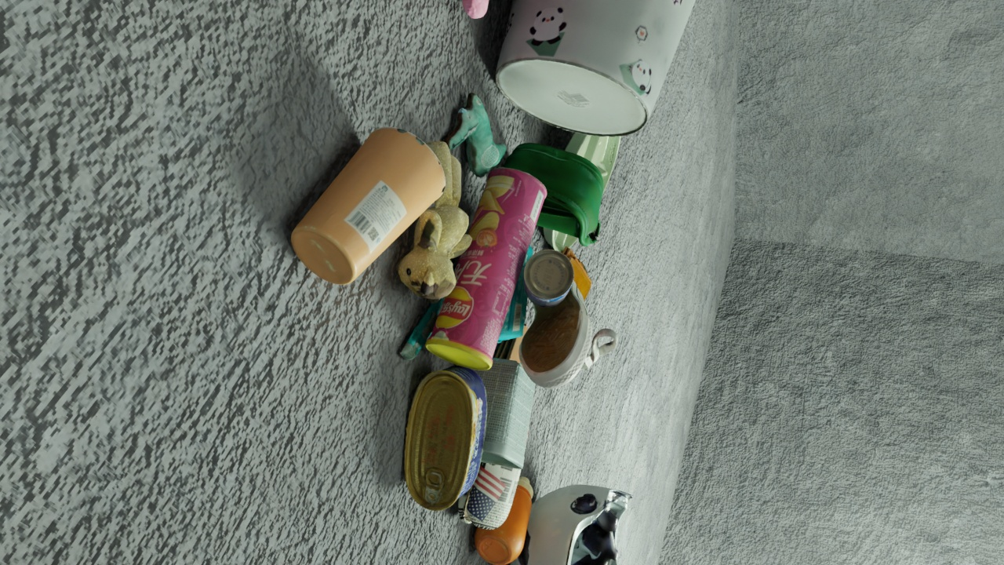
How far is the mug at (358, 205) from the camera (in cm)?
57.7
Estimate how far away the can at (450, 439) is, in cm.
76.3
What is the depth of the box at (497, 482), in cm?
89.6
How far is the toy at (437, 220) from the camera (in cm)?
70.0
